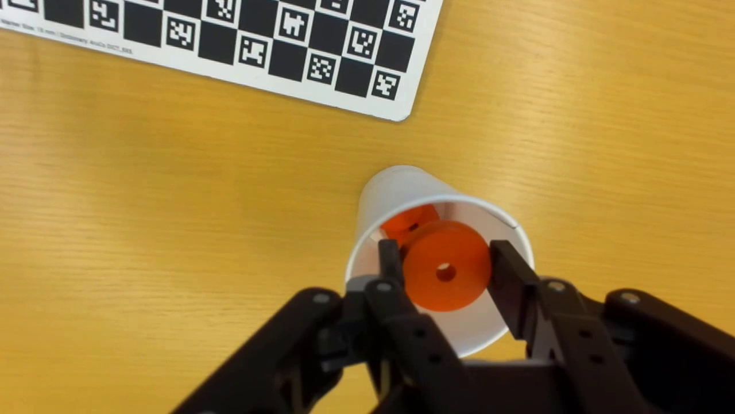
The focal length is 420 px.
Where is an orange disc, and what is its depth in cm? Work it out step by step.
Pixel: (448, 295)
Endpoints: (442, 220), (451, 311)
Size in the image = √((451 - 442)² + (311 - 220)²) = 91 px
True size ≈ 3.7 cm
Distance from the camera = focal length × true size / size in the image = 420 × 3.7 / 91 = 17.1 cm
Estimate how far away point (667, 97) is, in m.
0.286
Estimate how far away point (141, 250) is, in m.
0.289
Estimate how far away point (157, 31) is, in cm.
23.6
